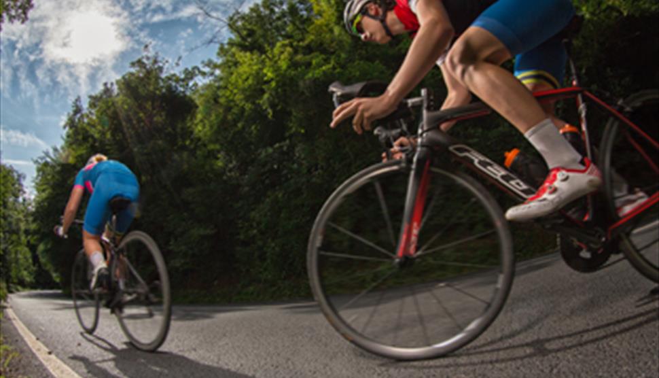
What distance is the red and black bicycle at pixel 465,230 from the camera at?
1.464 meters.

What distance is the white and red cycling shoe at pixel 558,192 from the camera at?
1.353 meters.

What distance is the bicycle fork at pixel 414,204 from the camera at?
1.476 meters.

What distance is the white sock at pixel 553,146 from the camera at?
1.381 meters.

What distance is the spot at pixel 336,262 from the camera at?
1.473 meters.

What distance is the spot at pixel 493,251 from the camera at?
1.428 meters.

